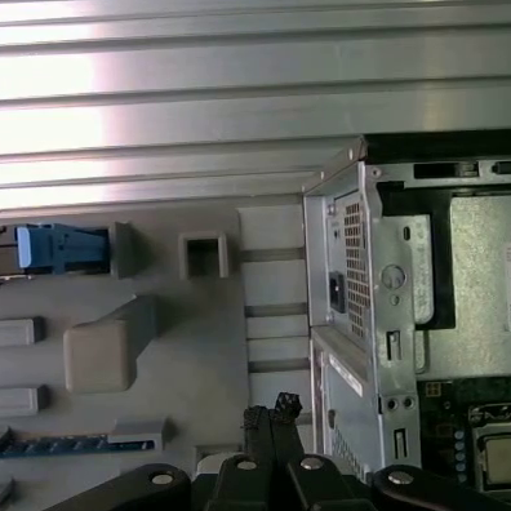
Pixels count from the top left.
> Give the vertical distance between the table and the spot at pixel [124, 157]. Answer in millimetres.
It's 0mm up.
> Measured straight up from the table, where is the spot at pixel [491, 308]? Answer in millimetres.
It's 155mm up.
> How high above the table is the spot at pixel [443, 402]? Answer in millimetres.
Its height is 15mm.
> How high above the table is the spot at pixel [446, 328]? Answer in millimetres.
It's 165mm up.
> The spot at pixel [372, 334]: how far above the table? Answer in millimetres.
Its height is 167mm.
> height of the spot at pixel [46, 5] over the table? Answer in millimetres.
It's 0mm up.
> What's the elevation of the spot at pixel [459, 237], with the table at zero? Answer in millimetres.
It's 156mm up.
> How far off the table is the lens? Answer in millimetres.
The camera is at 367mm.
